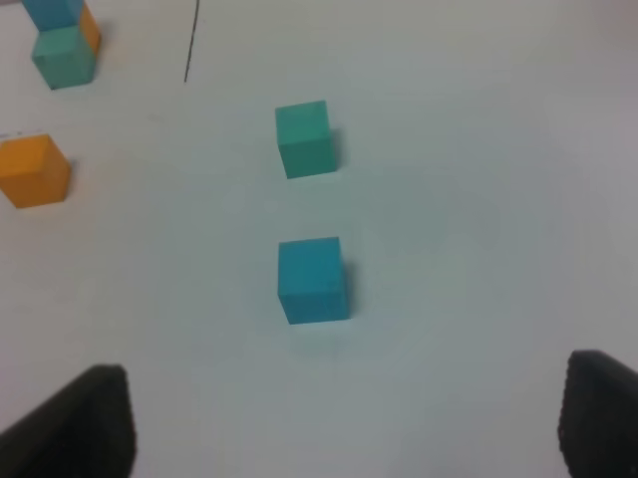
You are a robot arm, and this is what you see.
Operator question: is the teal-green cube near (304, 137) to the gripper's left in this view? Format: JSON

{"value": true}

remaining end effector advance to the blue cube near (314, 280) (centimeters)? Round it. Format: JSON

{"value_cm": 23}

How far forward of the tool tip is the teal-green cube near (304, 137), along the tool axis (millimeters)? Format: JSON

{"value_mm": 352}

